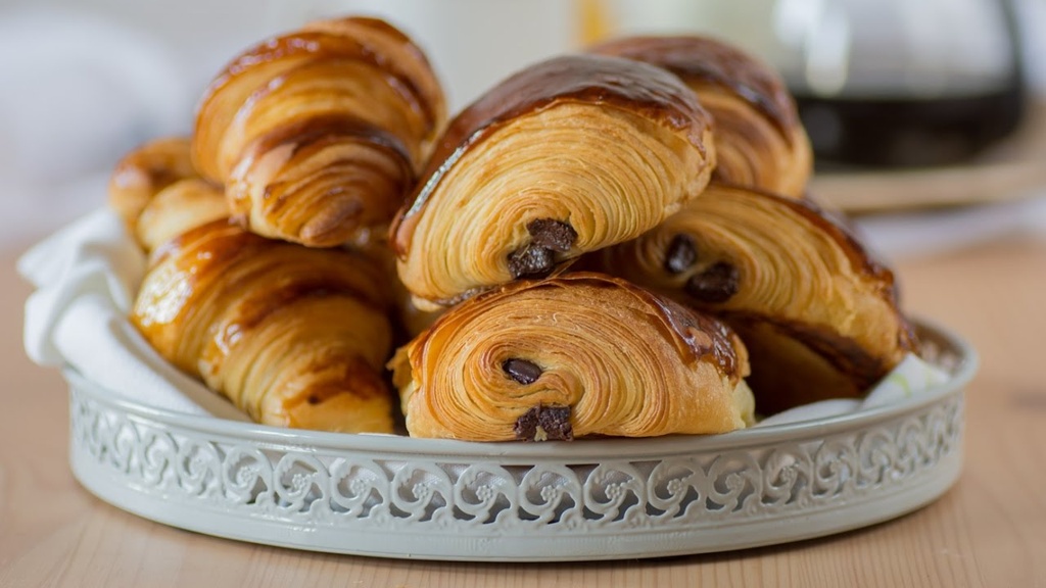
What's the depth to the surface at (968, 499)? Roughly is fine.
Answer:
572 millimeters
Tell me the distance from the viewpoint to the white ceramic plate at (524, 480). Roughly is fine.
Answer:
503 millimeters
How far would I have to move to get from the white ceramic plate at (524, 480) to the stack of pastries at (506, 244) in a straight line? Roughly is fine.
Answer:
63 millimeters
